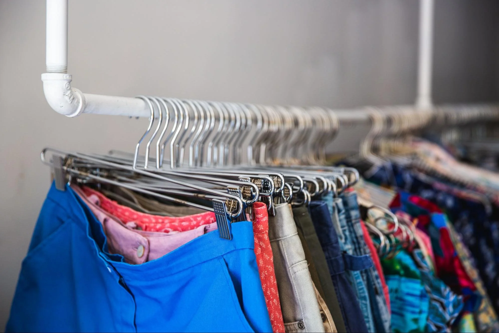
What's the distance from my viewpoint to the white pvc elbow joint at column 63, row 94 (mm)? Return JSON.

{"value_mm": 1067}

What depth does the camera see the red patterned garment at column 207, row 219 at (mm)? Return JSON.

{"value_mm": 1090}

I'd like to know the distance between the blue garment at column 356, row 252 and the red patterned garment at column 207, row 219. [mm] Return JSON.

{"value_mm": 304}

Checking: how far is the blue garment at column 356, row 252 from my camera right now (mm)? Return JSON.

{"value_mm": 1228}

Is the point at column 3, row 72 set back farther from the camera than the point at column 181, row 270? Return JSON.

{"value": true}

Tell me which of the point at column 83, row 47 and the red clothing at column 149, row 218 is more distant from the lens. Return JSON.

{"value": "point at column 83, row 47"}

Let me know the depth of the point at column 14, row 37. [mm] Return JSON.

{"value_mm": 1336}

